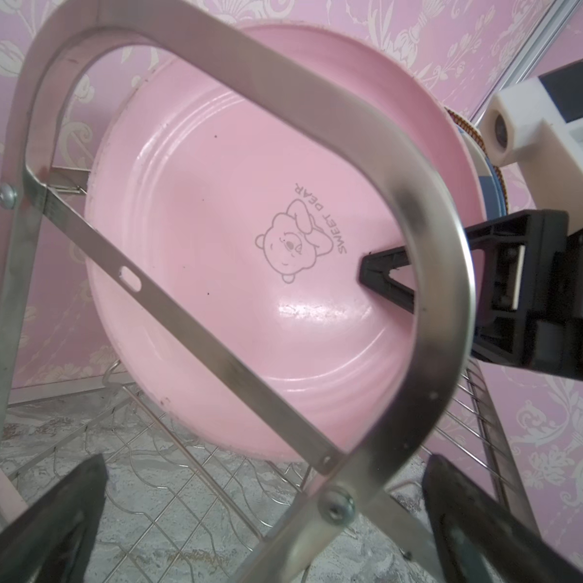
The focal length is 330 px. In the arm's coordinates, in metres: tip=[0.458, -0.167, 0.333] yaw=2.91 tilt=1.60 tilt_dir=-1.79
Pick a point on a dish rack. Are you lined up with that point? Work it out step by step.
Dish rack: at (314, 503)
Going straight down, the gripper lands at: (261, 474)
Offset right in the picture ≈ 0.018 m
Offset up in the picture ≈ -0.002 m
Picture right, in the arm's axes = (cos(yaw), sin(yaw)) = (cos(2.91), sin(2.91)) = (-0.973, 0.230)
Picture up, in the arm's axes = (-sin(yaw), cos(yaw)) = (-0.230, -0.973)
Move = offset right × picture right + offset up × picture up = 0.018 × (-0.973, 0.230) + (-0.002) × (-0.230, -0.973) = (-0.017, 0.006) m
New position = tip + move = (0.458, -0.167) + (-0.017, 0.006) = (0.441, -0.161) m
Length of the move = √((-0.017)² + 0.006²) = 0.018 m
Lined up (within 0.02 m)? 0.018 < 0.02, so yes
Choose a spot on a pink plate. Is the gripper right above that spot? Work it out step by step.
Pink plate: at (246, 219)
Going straight down, the gripper lands at: (261, 474)
Offset right in the picture ≈ -0.024 m
Offset up in the picture ≈ 0.123 m
Picture right, in the arm's axes = (cos(yaw), sin(yaw)) = (cos(2.91), sin(2.91)) = (-0.973, 0.230)
Picture up, in the arm's axes = (-sin(yaw), cos(yaw)) = (-0.230, -0.973)
Move = offset right × picture right + offset up × picture up = -0.024 × (-0.973, 0.230) + 0.123 × (-0.230, -0.973) = (-0.005, -0.125) m
New position = tip + move = (0.458, -0.167) + (-0.005, -0.125) = (0.453, -0.292) m
Length of the move = √((-0.005)² + (-0.125)²) = 0.125 m
Lined up (within 0.02 m)? 0.125 ≥ 0.02, so no
